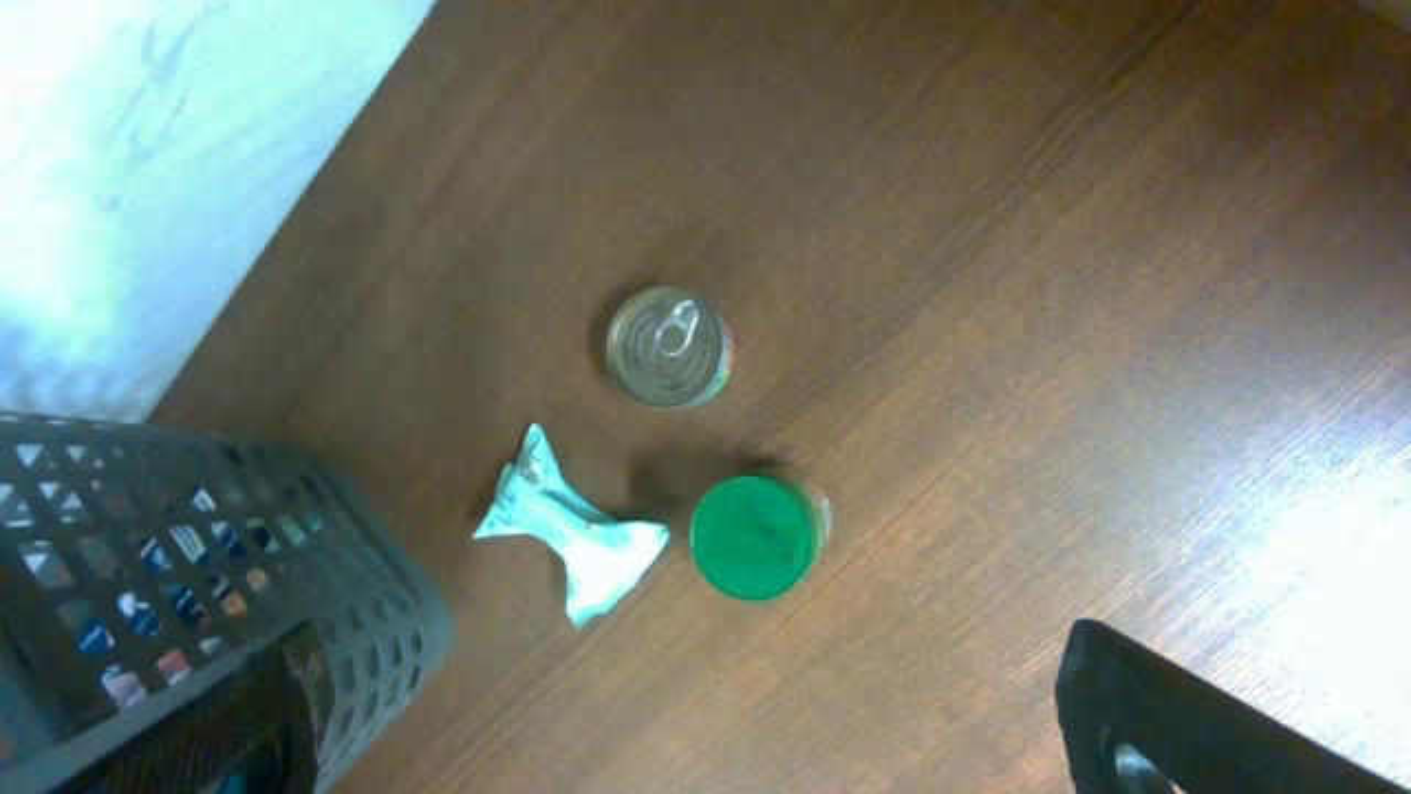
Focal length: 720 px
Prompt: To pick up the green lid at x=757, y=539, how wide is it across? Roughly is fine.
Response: Probably around 7 centimetres.

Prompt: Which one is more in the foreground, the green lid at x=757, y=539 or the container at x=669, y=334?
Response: Pretty sure it's the green lid.

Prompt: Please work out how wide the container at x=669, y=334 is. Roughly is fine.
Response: The container at x=669, y=334: about 8 centimetres.

